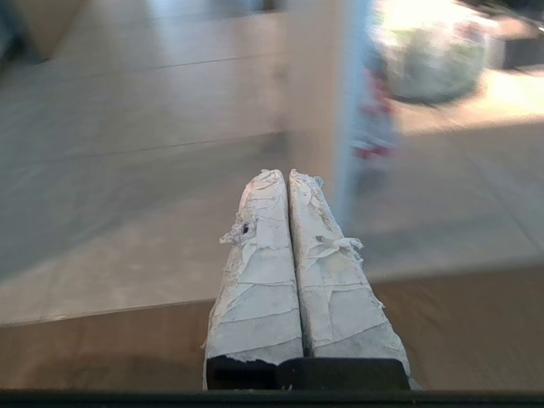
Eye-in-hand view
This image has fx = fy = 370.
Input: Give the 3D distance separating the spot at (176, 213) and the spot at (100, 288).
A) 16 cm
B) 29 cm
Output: B
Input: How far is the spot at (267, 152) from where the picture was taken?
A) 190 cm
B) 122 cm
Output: B
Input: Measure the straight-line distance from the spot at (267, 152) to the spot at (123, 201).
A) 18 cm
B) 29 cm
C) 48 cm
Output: C
